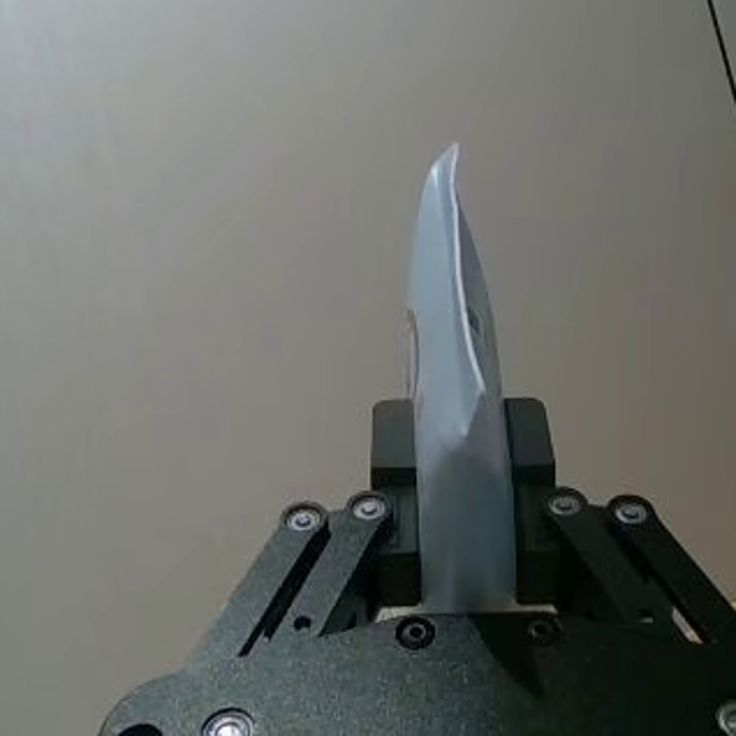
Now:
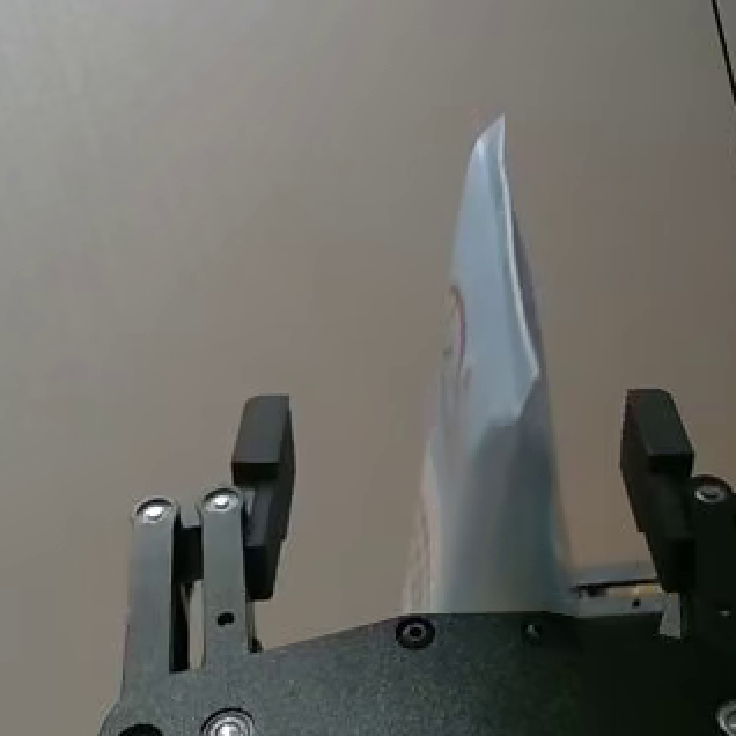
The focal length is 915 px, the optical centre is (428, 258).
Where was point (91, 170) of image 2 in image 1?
[127, 243]
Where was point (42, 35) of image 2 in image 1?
[80, 115]
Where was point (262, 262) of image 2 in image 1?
[293, 328]
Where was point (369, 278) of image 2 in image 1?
[397, 341]
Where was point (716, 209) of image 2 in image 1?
[735, 261]
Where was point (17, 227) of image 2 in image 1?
[57, 302]
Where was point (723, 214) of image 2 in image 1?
out of view
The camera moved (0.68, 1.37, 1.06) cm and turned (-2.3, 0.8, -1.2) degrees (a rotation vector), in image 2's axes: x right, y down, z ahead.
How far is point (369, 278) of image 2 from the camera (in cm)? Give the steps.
Same point in image 1: (397, 341)
Lens distortion: small
Without the rotation = (397, 341) rotated by (2.3, -0.8, 1.2) degrees = (383, 303)
Shift in y = 303 - 278 = 25 px
Pixels from centre = 303 - 258 = 45 px
Depth = (focal length × move down - pixels from centre × move ahead) / shift = (915 × 1.37 - 45 × 1.06) / 25 = (1253.55 - 47.7) / 25 = 1205.85 / 25 = 48.2 cm
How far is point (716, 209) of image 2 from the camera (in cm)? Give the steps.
Same point in image 1: (735, 261)
Lens distortion: small
Without the rotation = (735, 261) rotated by (2.3, -0.8, 1.2) degrees = (721, 231)
Shift in y = 231 - 209 = 22 px
Pixels from centre = 231 - 258 = -27 px
Depth = (focal length × move down - pixels from centre × move ahead) / shift = (915 × 1.37 - (-27) × 1.06) / 22 = (1253.55 - (-28.62)) / 22 = 1282.17 / 22 = 58.3 cm
